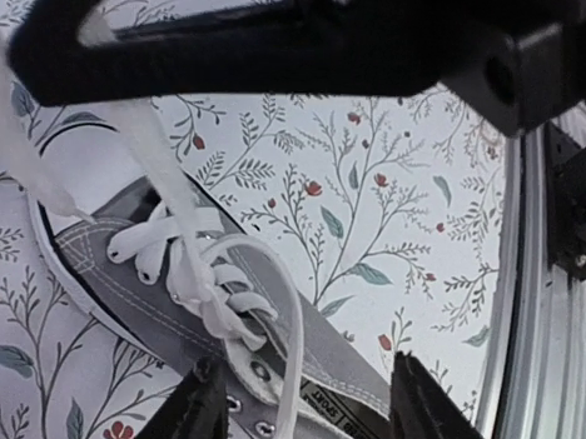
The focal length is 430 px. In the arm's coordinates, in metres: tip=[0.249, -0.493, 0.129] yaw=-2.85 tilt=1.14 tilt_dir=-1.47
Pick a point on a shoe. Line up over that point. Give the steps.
Shoe: at (139, 245)
Going straight down, the gripper lands at: (245, 396)
Gap right in the image ≈ -0.047 m
Gap up in the image ≈ 0.054 m
Image right, in the arm's axes = (cos(yaw), sin(yaw)) = (cos(-2.85), sin(-2.85)) = (-0.958, -0.287)
Image up, in the arm's axes = (-sin(yaw), cos(yaw)) = (0.287, -0.958)
Move = gap right × image right + gap up × image up = -0.047 × (-0.958, -0.287) + 0.054 × (0.287, -0.958) = (0.061, -0.038) m
New position = tip + move = (0.249, -0.493) + (0.061, -0.038) = (0.310, -0.531) m
Length of the move = √(0.061² + (-0.038)²) = 0.072 m
Lined up to begin with (within 0.02 m)? 0.072 ≥ 0.02, so no
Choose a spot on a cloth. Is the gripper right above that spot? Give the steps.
Cloth: at (376, 195)
Going straight down, the gripper lands at: (245, 396)
Gap right in the image ≈ 0.098 m
Gap up in the image ≈ 0.144 m
Image right, in the arm's axes = (cos(yaw), sin(yaw)) = (cos(-2.85), sin(-2.85)) = (-0.958, -0.287)
Image up, in the arm's axes = (-sin(yaw), cos(yaw)) = (0.287, -0.958)
Move = gap right × image right + gap up × image up = 0.098 × (-0.958, -0.287) + 0.144 × (0.287, -0.958) = (-0.053, -0.166) m
New position = tip + move = (0.249, -0.493) + (-0.053, -0.166) = (0.196, -0.659) m
Length of the move = √((-0.053)² + (-0.166)²) = 0.174 m
Lined up (within 0.02 m)? 0.174 ≥ 0.02, so no
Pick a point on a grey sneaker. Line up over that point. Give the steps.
Grey sneaker: at (342, 424)
Going straight down, the gripper lands at: (245, 396)
Gap right in the image ≈ 0.040 m
Gap up in the image ≈ -0.010 m
Image right, in the arm's axes = (cos(yaw), sin(yaw)) = (cos(-2.85), sin(-2.85)) = (-0.958, -0.287)
Image up, in the arm's axes = (-sin(yaw), cos(yaw)) = (0.287, -0.958)
Move = gap right × image right + gap up × image up = 0.040 × (-0.958, -0.287) + (-0.010) × (0.287, -0.958) = (-0.041, -0.002) m
New position = tip + move = (0.249, -0.493) + (-0.041, -0.002) = (0.208, -0.495) m
Length of the move = √((-0.041)² + (-0.002)²) = 0.041 m
Lined up to begin with (within 0.02 m)? 0.041 ≥ 0.02, so no
